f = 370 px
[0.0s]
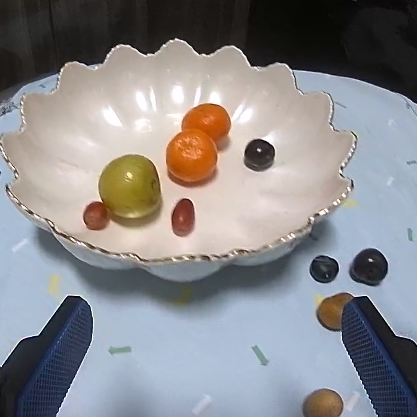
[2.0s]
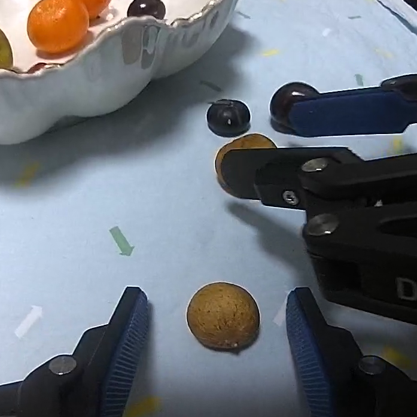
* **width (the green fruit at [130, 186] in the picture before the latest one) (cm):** 4.6
